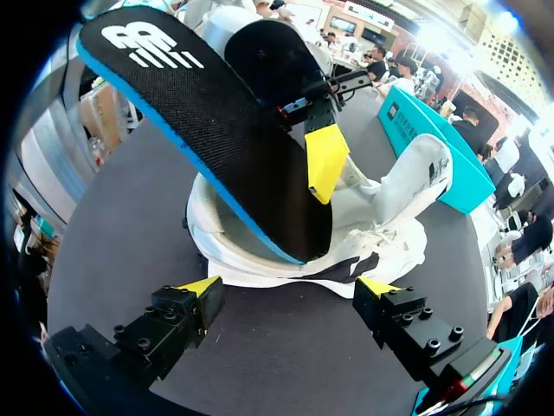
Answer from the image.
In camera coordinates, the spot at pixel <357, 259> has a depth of 0.146 meters.
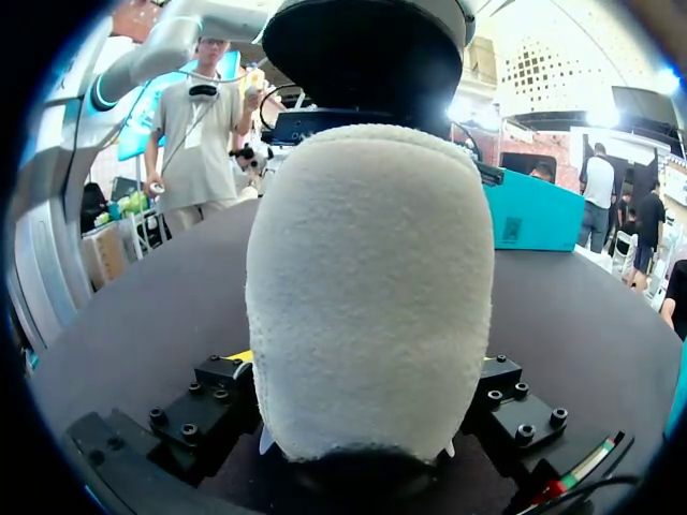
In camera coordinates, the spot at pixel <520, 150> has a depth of 4.238 meters.
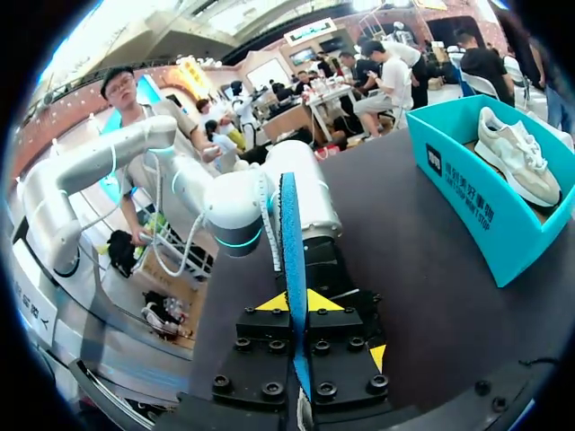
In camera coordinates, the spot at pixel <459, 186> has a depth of 0.228 meters.
